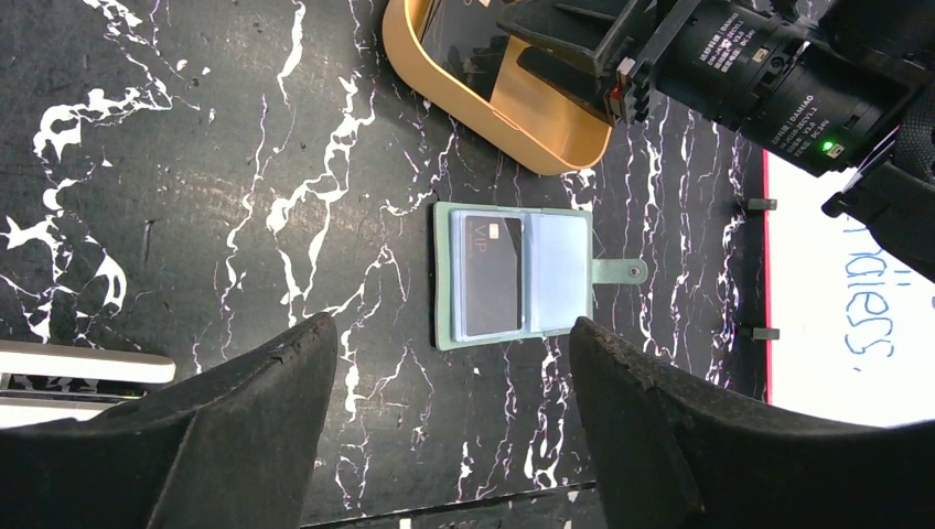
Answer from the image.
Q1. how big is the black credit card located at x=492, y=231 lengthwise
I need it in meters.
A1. 0.085m

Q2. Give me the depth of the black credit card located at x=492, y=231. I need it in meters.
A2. 0.353m

